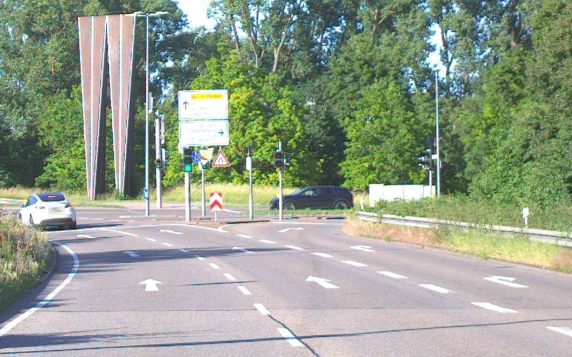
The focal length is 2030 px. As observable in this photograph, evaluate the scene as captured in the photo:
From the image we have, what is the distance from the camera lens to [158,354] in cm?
2077

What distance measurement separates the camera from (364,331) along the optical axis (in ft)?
80.8

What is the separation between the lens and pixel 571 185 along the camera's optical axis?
192 ft

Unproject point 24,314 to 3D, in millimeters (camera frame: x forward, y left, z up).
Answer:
(28430, 3683, -1896)

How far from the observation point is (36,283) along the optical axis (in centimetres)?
3621

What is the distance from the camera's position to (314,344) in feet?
73.3

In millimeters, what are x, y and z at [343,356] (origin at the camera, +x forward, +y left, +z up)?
(20524, -583, -1779)

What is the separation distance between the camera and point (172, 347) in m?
21.8

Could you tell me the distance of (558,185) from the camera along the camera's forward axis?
59.3 m

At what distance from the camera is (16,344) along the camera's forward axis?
861 inches

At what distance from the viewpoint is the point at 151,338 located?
76.3 feet

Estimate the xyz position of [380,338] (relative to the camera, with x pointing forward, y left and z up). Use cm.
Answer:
(2352, -109, -184)
